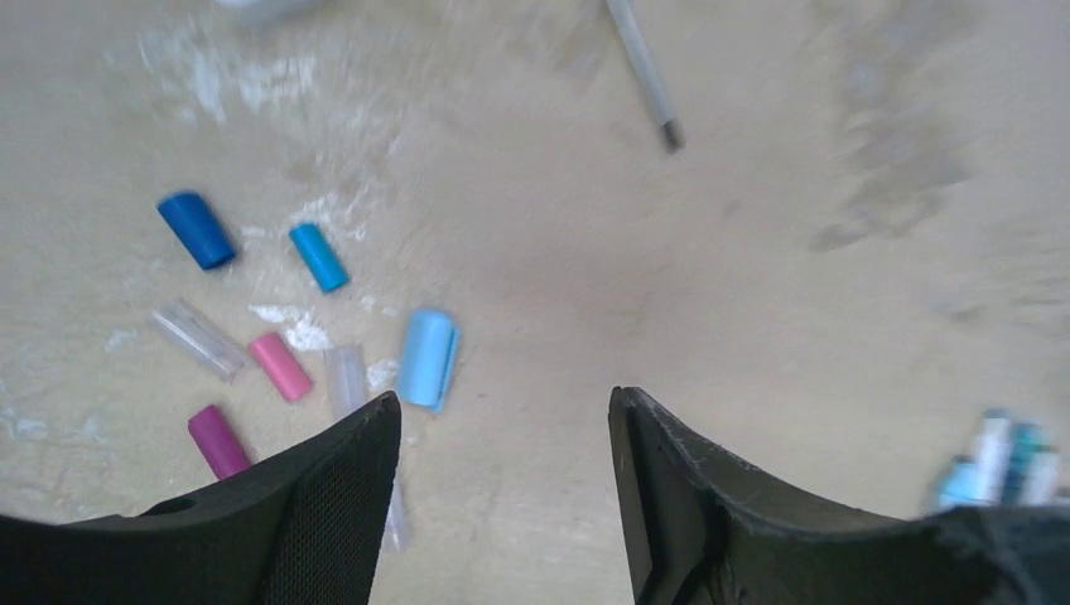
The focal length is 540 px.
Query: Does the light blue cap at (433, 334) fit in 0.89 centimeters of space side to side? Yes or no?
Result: No
